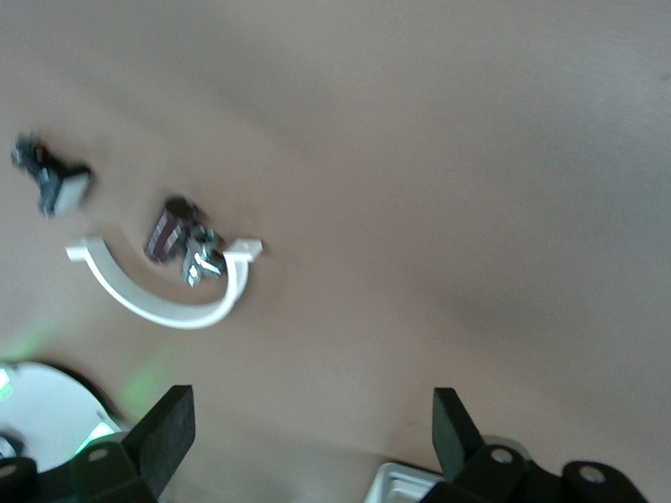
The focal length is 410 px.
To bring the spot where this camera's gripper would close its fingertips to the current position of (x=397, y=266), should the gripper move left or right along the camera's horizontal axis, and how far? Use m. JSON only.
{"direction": "right", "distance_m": 0.061}

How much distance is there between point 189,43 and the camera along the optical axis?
0.284 meters

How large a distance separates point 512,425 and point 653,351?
0.153 m

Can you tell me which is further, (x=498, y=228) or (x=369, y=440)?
(x=369, y=440)

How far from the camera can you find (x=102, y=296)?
44.6 cm

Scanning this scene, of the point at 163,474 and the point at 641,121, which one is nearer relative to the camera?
the point at 163,474

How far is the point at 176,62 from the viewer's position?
292mm

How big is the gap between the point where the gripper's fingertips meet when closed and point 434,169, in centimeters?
19.9

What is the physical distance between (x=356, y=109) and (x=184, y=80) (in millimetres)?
131

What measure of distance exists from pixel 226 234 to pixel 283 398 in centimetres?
22.1

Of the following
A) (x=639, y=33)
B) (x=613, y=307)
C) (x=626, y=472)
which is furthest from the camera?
(x=626, y=472)

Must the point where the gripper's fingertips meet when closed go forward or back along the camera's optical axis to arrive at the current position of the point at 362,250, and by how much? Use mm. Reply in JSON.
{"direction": "forward", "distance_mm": 181}

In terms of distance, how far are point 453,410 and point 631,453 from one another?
0.410 m

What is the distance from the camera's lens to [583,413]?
394 millimetres

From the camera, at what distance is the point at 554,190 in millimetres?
286

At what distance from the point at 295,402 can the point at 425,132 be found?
13.45 inches

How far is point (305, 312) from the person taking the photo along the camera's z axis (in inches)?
15.63

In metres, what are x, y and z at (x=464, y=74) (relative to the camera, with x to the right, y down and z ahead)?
(0.081, -0.116, 0.259)

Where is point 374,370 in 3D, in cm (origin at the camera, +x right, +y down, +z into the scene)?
(3.7, 11.8, 42.0)

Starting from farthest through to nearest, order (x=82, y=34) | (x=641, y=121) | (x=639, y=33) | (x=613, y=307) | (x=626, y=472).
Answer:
(x=626, y=472) → (x=613, y=307) → (x=82, y=34) → (x=641, y=121) → (x=639, y=33)

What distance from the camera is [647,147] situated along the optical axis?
0.852 feet

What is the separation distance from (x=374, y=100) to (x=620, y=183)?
0.582 ft

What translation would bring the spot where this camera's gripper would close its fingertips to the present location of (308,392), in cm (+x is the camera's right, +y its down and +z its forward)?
(-2.4, 9.3, 29.7)

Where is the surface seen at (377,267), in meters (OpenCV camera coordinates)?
(0.034, 0.010, 0.352)

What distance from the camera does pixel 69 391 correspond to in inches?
20.86

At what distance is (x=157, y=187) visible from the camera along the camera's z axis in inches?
13.93

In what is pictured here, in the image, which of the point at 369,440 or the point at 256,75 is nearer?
the point at 256,75
